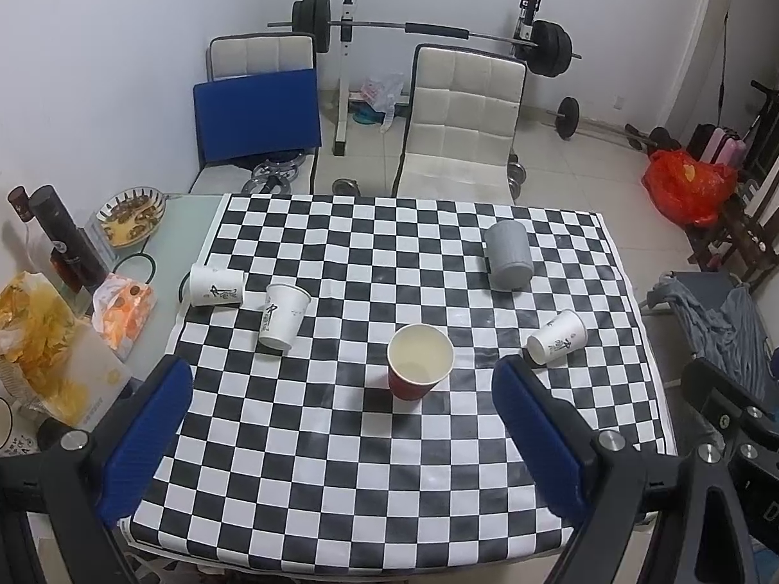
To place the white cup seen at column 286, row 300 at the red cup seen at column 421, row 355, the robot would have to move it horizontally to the right in the image.
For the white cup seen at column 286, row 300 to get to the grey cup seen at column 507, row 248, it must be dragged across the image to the right.
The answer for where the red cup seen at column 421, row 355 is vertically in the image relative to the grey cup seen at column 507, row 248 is down.
